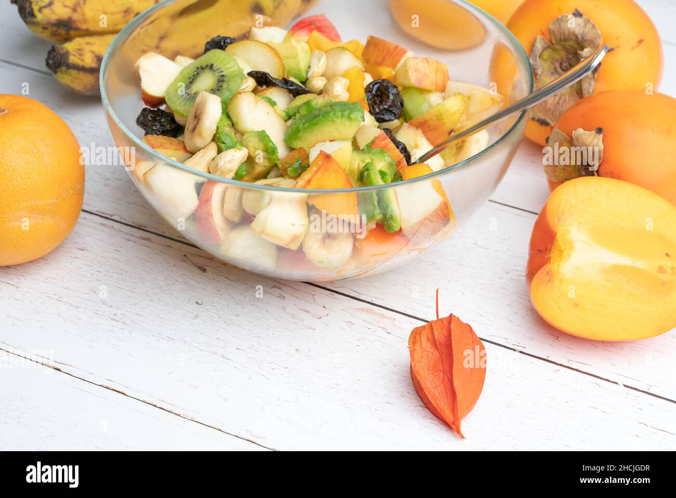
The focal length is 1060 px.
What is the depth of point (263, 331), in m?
0.511
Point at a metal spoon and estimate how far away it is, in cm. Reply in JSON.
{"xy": [526, 100], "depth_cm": 50.5}
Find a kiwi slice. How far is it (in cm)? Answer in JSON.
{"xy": [205, 80], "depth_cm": 53.8}
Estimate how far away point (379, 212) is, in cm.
46.2
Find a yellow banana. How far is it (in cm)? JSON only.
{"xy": [79, 62], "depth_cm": 62.2}
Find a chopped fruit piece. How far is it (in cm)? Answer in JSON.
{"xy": [324, 124], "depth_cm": 49.6}
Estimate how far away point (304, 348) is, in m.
0.504
